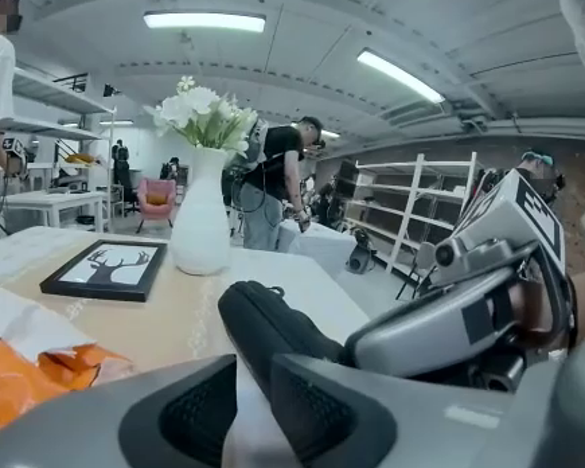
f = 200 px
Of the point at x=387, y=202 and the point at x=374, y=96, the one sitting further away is the point at x=387, y=202.
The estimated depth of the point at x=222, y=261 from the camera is 1.1 feet.
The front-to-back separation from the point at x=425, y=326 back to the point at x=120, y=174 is 9.8 feet.
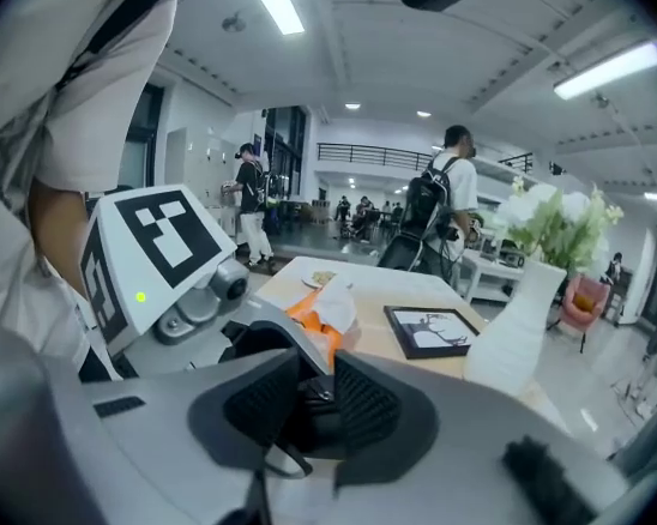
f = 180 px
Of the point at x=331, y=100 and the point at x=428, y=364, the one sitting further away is the point at x=331, y=100.
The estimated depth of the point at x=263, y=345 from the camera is 0.5 feet.
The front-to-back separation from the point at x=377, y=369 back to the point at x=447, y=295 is 1.5 feet.
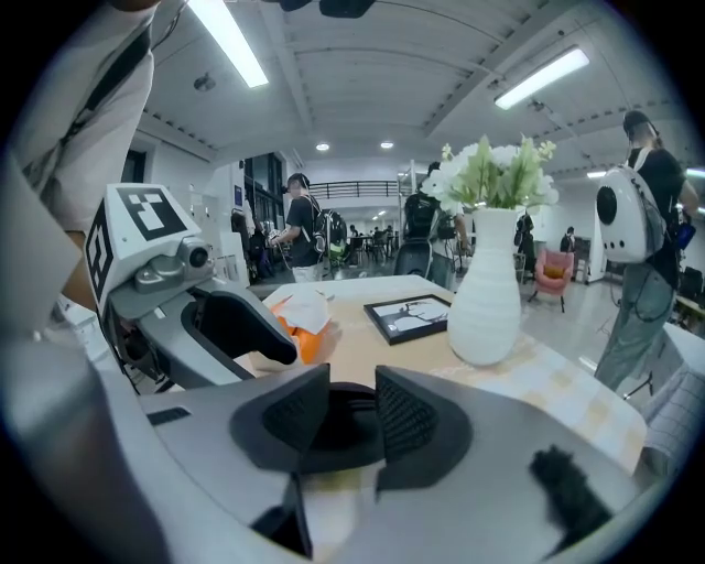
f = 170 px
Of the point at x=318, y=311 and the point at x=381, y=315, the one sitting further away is the point at x=381, y=315.
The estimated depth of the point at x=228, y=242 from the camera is 7.7 feet.
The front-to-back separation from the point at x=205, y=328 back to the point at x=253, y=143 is 6.3 feet.
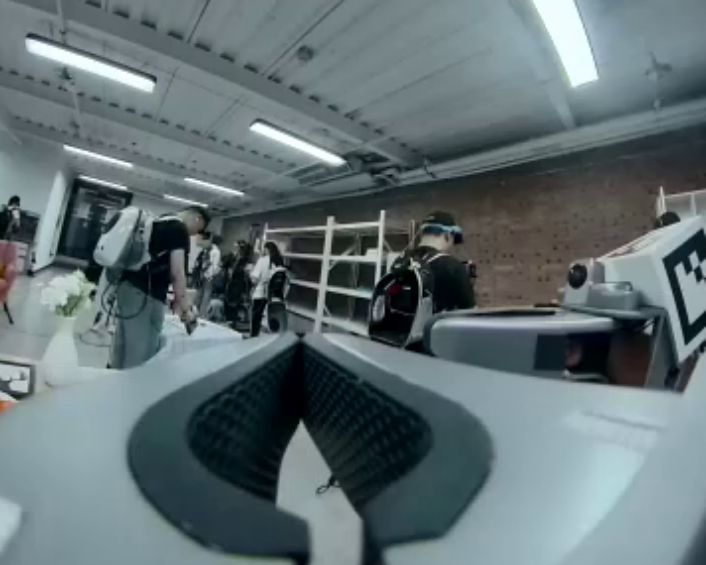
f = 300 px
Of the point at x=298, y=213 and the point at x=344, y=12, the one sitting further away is the point at x=298, y=213.
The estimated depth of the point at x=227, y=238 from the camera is 18.0 feet.
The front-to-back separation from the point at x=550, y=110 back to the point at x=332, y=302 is 7.0 feet.
